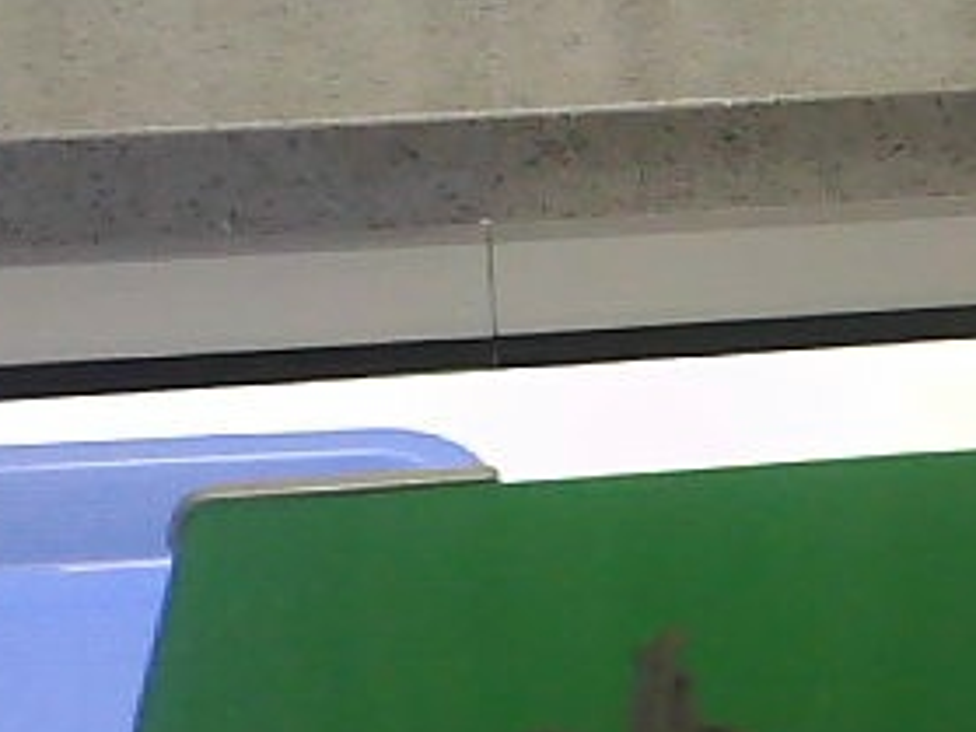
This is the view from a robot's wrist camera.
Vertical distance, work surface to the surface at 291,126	9.0 cm
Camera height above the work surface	31.1 cm
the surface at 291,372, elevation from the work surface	0.0 cm
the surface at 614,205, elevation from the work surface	5.7 cm
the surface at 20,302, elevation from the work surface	3.3 cm
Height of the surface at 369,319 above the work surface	1.8 cm
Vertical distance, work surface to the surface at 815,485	6.7 cm
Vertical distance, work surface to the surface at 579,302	1.8 cm
